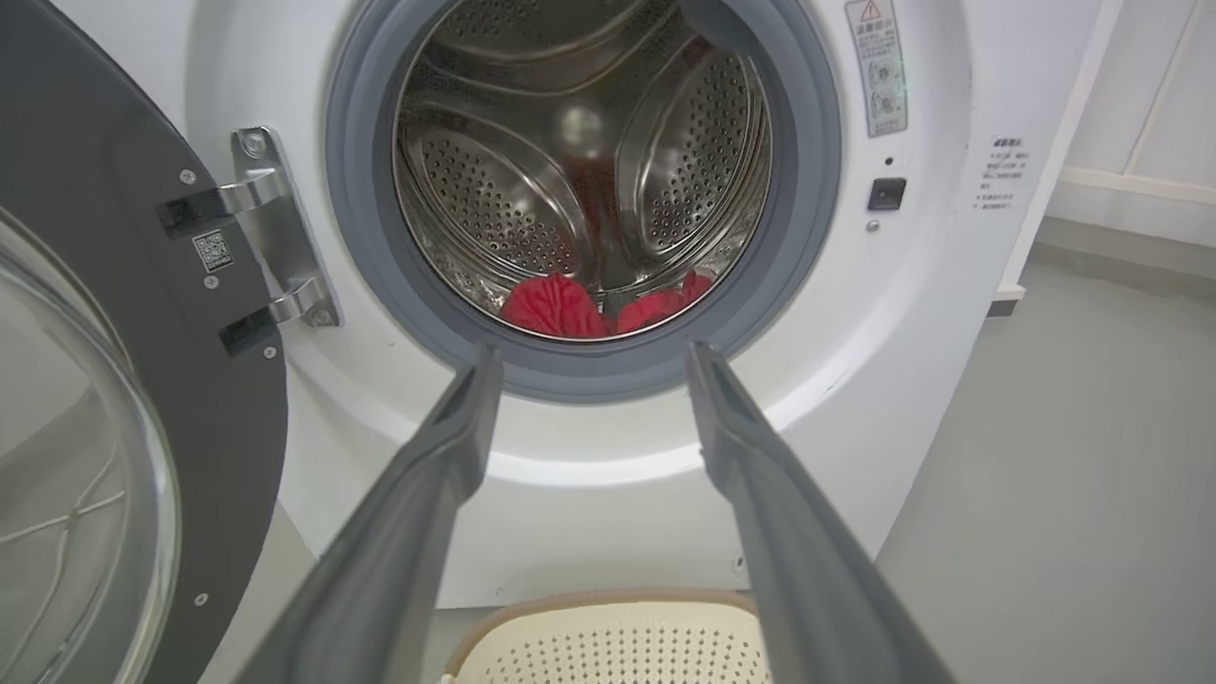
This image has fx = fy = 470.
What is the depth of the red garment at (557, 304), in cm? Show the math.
True size ≈ 10.9 cm
Opposite edges: (508, 295), (599, 312)
Size in pixels = √((599 - 508)² + (312 - 295)²) = 93 px
Distance = focal length · true size / size in pixels = 470 · 10.9 / 93 = 55.1 cm
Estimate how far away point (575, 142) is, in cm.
66.8
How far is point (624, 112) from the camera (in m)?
0.653
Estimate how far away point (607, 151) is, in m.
0.678
